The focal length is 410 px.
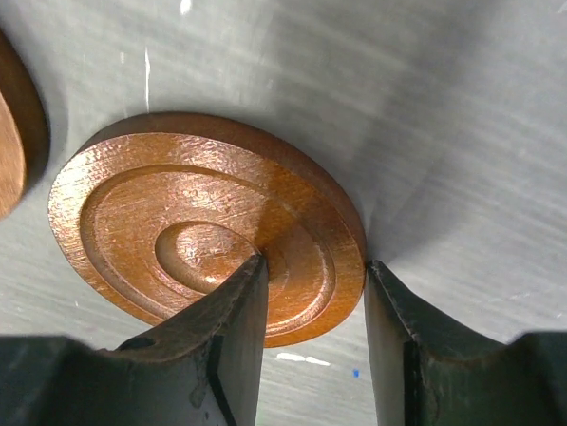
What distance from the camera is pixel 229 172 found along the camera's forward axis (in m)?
0.117

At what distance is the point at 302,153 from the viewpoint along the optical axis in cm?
11.9

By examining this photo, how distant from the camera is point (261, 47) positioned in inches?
4.03

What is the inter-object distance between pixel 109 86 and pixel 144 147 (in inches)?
0.79

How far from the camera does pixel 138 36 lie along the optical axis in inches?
4.21

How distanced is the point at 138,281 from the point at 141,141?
0.068 meters

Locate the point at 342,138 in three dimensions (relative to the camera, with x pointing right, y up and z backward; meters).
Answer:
(0.017, 0.021, -0.115)

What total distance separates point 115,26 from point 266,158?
49 millimetres

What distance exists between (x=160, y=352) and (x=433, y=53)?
86 mm

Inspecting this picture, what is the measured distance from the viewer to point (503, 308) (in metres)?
0.154

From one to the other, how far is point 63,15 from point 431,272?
0.136 m

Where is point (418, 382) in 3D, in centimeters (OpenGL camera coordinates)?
(2.0, -2.5, -5.9)

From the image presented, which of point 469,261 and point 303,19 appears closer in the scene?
point 303,19

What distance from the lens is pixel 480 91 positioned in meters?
0.099

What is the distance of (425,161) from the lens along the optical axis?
11.5cm

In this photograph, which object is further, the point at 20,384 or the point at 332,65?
the point at 332,65

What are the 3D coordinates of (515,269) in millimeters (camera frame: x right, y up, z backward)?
(82, -20, -138)

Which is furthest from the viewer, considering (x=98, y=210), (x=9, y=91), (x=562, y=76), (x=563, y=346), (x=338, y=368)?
(x=338, y=368)

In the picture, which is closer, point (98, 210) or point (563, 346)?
point (563, 346)

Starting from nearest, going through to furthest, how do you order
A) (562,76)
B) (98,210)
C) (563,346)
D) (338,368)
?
(563,346) → (562,76) → (98,210) → (338,368)

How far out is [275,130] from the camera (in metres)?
0.118

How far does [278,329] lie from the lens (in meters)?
0.168

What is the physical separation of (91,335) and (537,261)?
0.695ft
